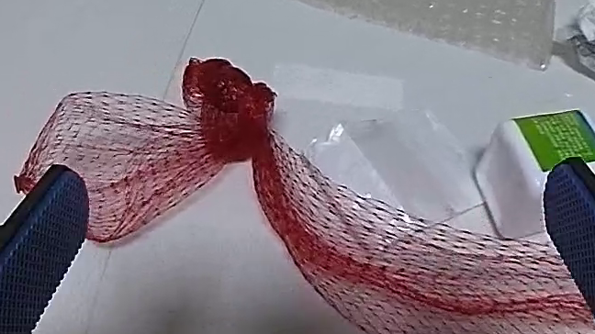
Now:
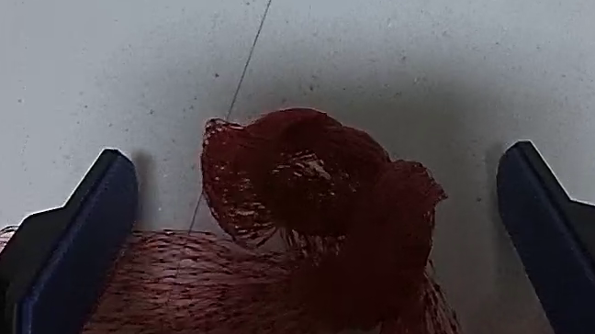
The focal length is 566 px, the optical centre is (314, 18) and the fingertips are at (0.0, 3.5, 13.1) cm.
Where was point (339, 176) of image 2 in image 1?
[235, 86]
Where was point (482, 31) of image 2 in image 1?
[284, 51]
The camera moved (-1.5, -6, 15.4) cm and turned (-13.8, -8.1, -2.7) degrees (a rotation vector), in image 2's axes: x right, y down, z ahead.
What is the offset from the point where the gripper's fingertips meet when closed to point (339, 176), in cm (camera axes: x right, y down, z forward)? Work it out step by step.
Match in image 1: (235, 86)
Lens distortion: small
With the camera's turn undone = (235, 86) rotated by (13.8, 8.1, 2.7) degrees = (316, -53)
Disparity in y = -53 - 176 = -229 px
Pixels from centre = -53 - 18 = -71 px
Depth = (focal length * move down - pixels from centre * move ahead) / disparity = (566 * (-6) - (-71) * 15.4) / (-229) = (-3396 - (-1093.4)) / (-229) = -2302.6 / (-229) = 10.1 cm
Right of the camera = (x - centre x) * depth / focal length = (339 - 314) * 10.1 / 566 = 0.4 cm
Down from the camera = (y - centre y) * depth / focal length = (176 - 18) * 10.1 / 566 = 2.8 cm
From the fingertips = (right, down, depth) - fingertips = (0.4, 2.8, 10.1) - (0.0, 3.5, 13.1) = (0.4, -0.7, -3.0) cm
Between the fingers? maybe
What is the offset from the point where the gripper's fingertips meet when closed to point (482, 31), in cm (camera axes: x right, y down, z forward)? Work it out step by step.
Match in image 1: (284, 51)
Lens distortion: small
With the camera's turn undone = (284, 51) rotated by (13.8, 8.1, 2.7) degrees = (366, -86)
Disparity in y = -86 - 31 = -117 px
Pixels from centre = -86 - 18 = -104 px
Depth = (focal length * move down - pixels from centre * move ahead) / disparity = (566 * (-6) - (-104) * 15.4) / (-117) = (-3396 - (-1601.6)) / (-117) = -1794.4 / (-117) = 15.3 cm
Right of the camera = (x - centre x) * depth / focal length = (482 - 314) * 15.3 / 566 = 4.5 cm
Down from the camera = (y - centre y) * depth / focal length = (31 - 18) * 15.3 / 566 = 0.4 cm
From the fingertips = (right, down, depth) - fingertips = (4.5, 0.4, 15.3) - (0.0, 3.5, 13.1) = (4.5, -3.1, 2.2) cm
Between the fingers? no
